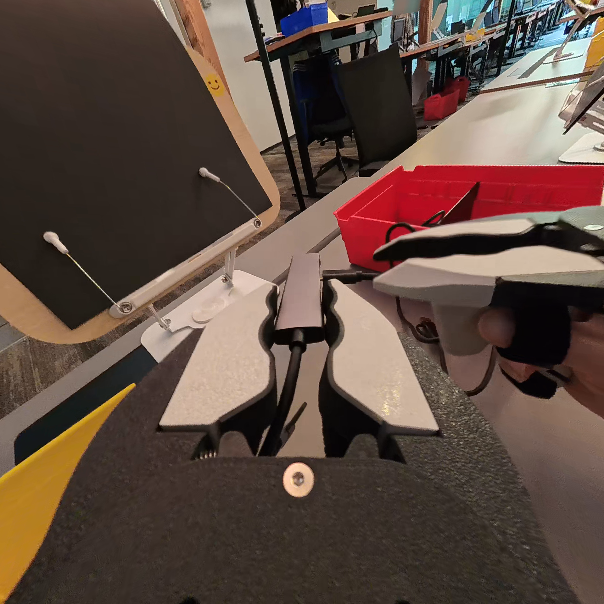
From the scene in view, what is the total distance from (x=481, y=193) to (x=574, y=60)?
1.884 m

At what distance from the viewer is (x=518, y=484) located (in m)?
0.053

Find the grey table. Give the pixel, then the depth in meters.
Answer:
[560, 484], 0.196 meters

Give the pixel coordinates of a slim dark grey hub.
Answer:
(302,287)

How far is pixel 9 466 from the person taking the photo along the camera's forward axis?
1.050 feet

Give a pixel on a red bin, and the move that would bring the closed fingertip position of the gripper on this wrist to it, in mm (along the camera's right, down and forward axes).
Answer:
(490,196), offset (313, -166, 275)

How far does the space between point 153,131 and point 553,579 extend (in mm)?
407

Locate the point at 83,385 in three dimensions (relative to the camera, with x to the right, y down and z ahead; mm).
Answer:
(-342, 131, 396)

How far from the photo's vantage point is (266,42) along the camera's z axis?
197.5 centimetres

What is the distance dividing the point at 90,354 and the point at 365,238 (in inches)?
77.32

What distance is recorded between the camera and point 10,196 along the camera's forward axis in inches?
8.91

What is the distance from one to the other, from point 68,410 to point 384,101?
1.623 m

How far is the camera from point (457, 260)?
128mm

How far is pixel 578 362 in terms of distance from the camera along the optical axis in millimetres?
132

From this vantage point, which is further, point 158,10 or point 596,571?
point 158,10

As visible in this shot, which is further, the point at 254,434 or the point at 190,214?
the point at 190,214

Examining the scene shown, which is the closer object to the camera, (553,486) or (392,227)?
(553,486)

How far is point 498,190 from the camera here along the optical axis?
407 mm

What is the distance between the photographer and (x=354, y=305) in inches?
4.22

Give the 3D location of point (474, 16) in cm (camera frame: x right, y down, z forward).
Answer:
(304.8, -504.6, 448.4)

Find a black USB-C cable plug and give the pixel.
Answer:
(346, 276)
